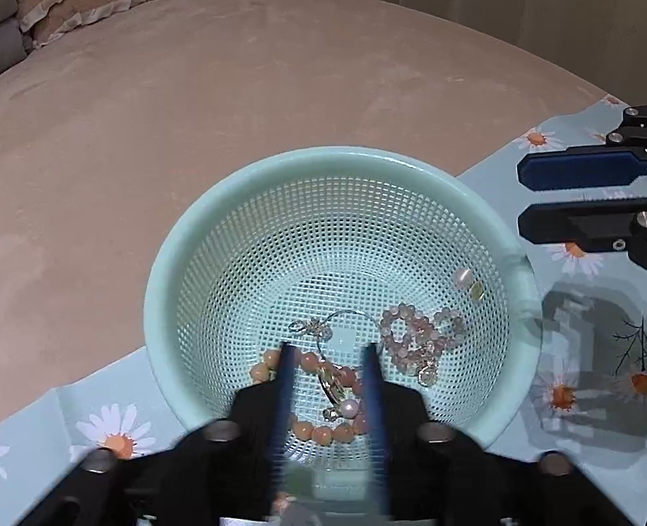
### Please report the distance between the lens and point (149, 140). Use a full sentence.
The z-distance from the camera to point (149, 140) is 40.7cm.

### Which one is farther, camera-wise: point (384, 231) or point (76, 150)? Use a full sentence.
Between point (76, 150) and point (384, 231), the one that lies farther from the camera is point (76, 150).

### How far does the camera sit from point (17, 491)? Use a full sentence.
Looking through the camera, point (17, 491) is about 17.8cm away.

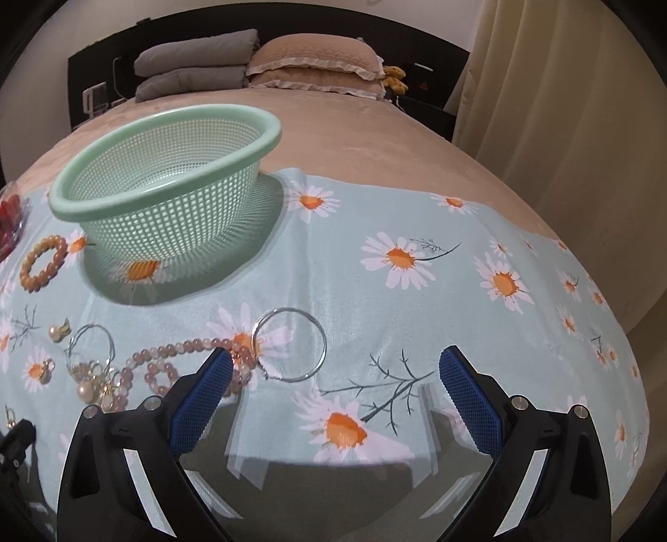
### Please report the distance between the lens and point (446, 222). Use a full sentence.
The z-distance from the camera to point (446, 222) is 24.7cm.

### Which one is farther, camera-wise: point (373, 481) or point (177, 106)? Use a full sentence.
Between point (177, 106) and point (373, 481), the one that lies farther from the camera is point (177, 106).

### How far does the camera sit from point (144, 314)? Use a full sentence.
Looking through the camera, point (144, 314) is about 13.2cm away.

